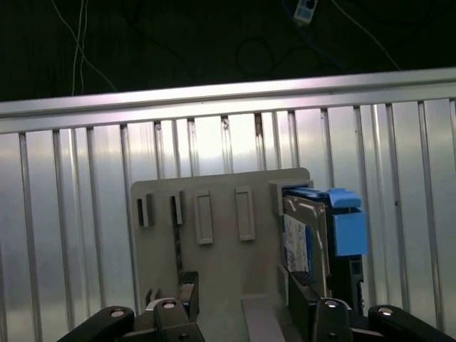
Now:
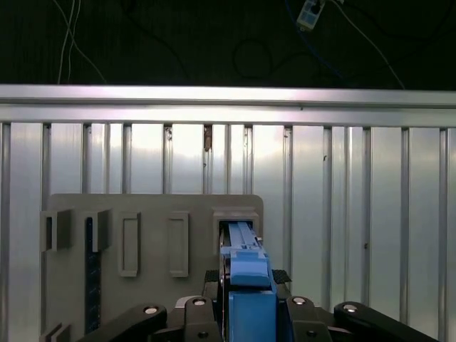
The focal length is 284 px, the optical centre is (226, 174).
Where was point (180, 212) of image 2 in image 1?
[243, 187]
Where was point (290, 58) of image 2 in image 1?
[290, 52]
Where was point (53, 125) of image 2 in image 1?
[129, 125]
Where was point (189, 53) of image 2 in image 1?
[194, 56]
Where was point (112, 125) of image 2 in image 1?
[177, 121]
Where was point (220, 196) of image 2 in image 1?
[274, 171]
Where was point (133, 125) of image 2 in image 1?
[195, 119]
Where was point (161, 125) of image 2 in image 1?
[219, 117]
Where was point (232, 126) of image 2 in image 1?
[277, 113]
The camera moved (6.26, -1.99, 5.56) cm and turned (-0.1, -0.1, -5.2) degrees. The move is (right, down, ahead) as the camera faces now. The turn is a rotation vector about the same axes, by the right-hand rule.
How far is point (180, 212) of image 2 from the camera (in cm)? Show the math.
Match in image 1: (243, 187)
Lens distortion: small
Corrected for the turn = (243, 187) rotated by (0.1, 0.1, 5.2) degrees = (242, 188)
Disparity in x = 242 - 180 = 62 px
Pixels from centre = 242 - 226 = 16 px
Depth = (focal length · move right - pixels from centre · move ahead) / disparity = (284 · 6.26 - 16 · 5.56) / 62 = (1777.84 - 88.96) / 62 = 1688.88 / 62 = 27.2 cm
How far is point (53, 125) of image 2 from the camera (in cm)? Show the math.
Match in image 1: (129, 125)
Lens distortion: small
Corrected for the turn = (129, 125) rotated by (0.1, 0.1, 5.2) degrees = (134, 116)
Disparity in x = 134 - 53 = 81 px
Pixels from centre = 134 - 226 = -92 px
Depth = (focal length · move right - pixels from centre · move ahead) / disparity = (284 · 6.26 - (-92) · 5.56) / 81 = (1777.84 - (-511.52)) / 81 = 2289.36 / 81 = 28.3 cm
